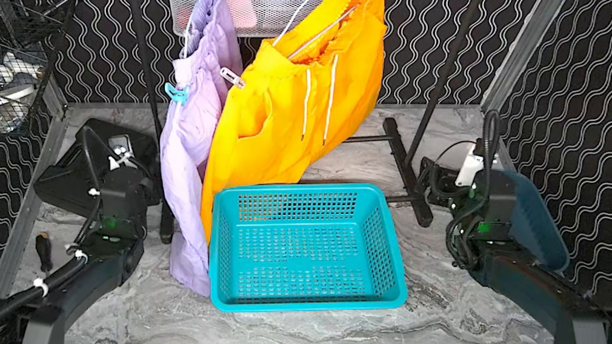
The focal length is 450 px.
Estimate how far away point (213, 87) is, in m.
0.698
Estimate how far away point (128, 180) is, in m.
0.689
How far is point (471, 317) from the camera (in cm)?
87.9
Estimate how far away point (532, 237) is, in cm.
97.9
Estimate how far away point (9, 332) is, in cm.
47.7
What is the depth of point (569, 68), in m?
0.957
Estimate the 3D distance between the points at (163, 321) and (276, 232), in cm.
29.8
